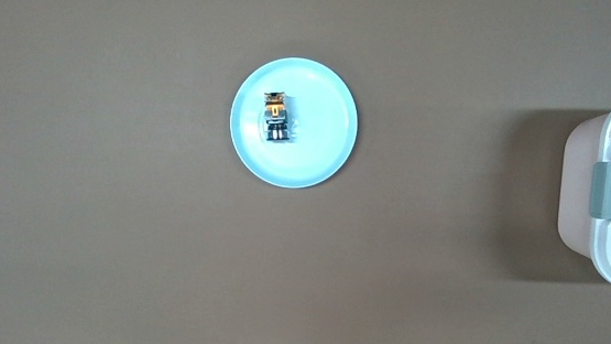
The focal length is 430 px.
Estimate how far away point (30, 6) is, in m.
0.627
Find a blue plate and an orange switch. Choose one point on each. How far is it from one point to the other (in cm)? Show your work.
Blue plate: pixel (326, 150), depth ≈ 63.1 cm
Orange switch: pixel (276, 117), depth ≈ 59.4 cm
Gap across the image ≈ 8.0 cm
Depth gap = 63.1 − 59.4 = 3.7 cm
Total distance = √(gap across the image² + depth gap²) = √(8.0² + 3.7²) = 8.8 cm
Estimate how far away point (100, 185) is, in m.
0.656
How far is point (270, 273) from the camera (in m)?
0.664
